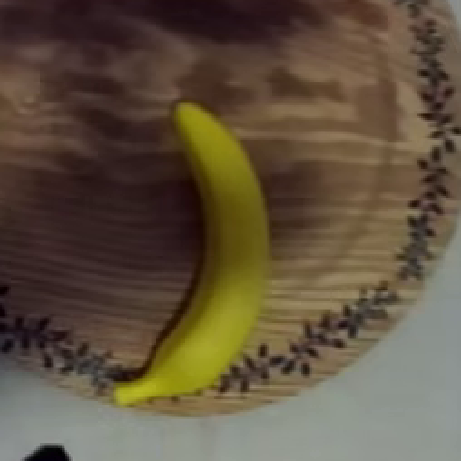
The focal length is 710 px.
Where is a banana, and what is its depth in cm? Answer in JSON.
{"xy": [213, 256], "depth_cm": 32.9}
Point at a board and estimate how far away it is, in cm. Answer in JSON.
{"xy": [37, 127], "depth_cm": 31.0}
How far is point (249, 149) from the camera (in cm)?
34.9
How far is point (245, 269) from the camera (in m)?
0.324
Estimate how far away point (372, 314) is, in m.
0.382
